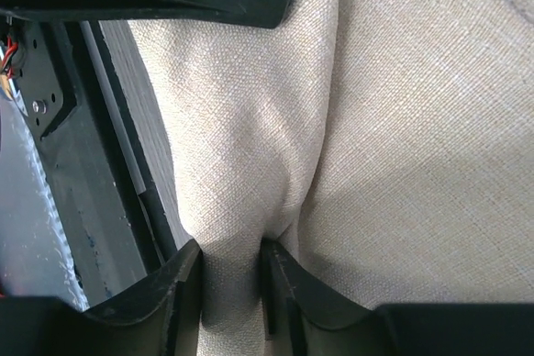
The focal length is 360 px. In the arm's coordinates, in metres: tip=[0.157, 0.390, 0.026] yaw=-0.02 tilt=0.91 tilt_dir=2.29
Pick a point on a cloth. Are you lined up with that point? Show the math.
Cloth: pixel (360, 133)
Spot straight below the gripper: (256, 241)
Error right in the image ≈ 0.044 m
Error up in the image ≈ 0.049 m
Image right, in the arm's axes = (cos(yaw), sin(yaw)) = (cos(-0.02), sin(-0.02)) = (1.000, -0.020)
Image up, in the arm's axes = (-sin(yaw), cos(yaw)) = (0.020, 1.000)
Move = error right × image right + error up × image up = 0.044 × (1.000, -0.020) + 0.049 × (0.020, 1.000) = (0.045, 0.048) m
Target = tip + move = (0.157, 0.390) + (0.045, 0.048) = (0.202, 0.438) m
Distance to move = √(0.045² + 0.048²) = 0.066 m
Lined up (within 0.02 m)? 0.066 ≥ 0.02, so no
